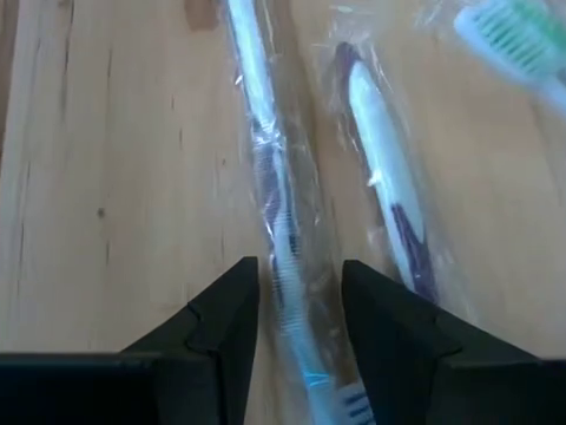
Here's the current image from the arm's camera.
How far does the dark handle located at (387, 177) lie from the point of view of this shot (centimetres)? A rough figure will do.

It's about 11 cm away.

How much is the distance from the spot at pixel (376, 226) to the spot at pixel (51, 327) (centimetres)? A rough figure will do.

That's roughly 9 cm.

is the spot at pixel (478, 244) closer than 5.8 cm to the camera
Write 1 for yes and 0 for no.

0

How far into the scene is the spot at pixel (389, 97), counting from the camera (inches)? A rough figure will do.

The camera is 5 in from the spot at pixel (389, 97).

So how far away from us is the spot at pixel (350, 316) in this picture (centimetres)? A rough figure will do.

Depth: 10 cm.

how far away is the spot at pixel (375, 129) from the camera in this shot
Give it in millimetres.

Approximately 116 mm.

